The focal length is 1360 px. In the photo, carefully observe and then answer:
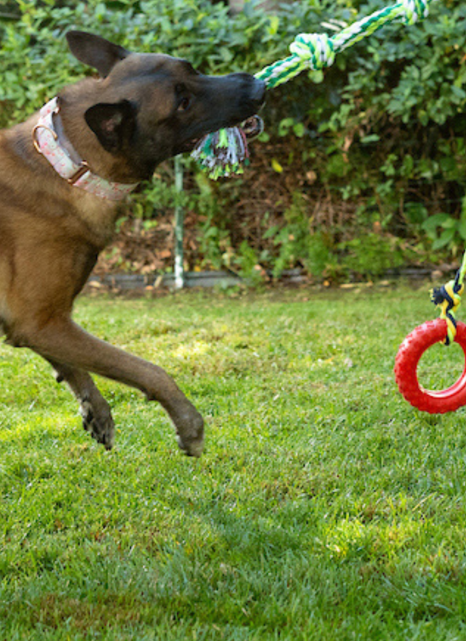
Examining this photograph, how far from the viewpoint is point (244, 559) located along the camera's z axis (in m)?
3.81

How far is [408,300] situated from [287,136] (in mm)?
1487

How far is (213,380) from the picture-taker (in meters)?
5.93

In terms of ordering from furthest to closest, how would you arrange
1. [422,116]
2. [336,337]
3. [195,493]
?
1. [422,116]
2. [336,337]
3. [195,493]

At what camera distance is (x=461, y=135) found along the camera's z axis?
822cm

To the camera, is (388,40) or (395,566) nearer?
(395,566)

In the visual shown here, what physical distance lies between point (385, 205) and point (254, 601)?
525 centimetres

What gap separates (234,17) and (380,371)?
3578 mm

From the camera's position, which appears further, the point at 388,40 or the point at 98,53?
the point at 388,40

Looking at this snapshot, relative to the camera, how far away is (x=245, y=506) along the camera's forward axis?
428 cm

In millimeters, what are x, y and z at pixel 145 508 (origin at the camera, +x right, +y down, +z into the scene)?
(-273, 588, 4315)

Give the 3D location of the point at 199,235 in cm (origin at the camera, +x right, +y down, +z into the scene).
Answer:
(-22, -56, 897)

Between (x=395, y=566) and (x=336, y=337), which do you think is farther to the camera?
(x=336, y=337)

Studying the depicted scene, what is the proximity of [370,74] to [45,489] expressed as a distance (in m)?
4.38

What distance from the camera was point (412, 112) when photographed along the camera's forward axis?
8.24m

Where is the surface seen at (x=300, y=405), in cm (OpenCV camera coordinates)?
(27, 34, 545)

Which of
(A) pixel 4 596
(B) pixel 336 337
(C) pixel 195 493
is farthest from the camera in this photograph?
(B) pixel 336 337

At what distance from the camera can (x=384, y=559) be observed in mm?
3693

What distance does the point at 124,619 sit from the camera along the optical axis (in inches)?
135

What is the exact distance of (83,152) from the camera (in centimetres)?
431

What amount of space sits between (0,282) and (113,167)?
0.50m

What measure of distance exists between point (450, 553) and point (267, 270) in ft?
17.5

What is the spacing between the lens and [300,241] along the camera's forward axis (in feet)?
28.2
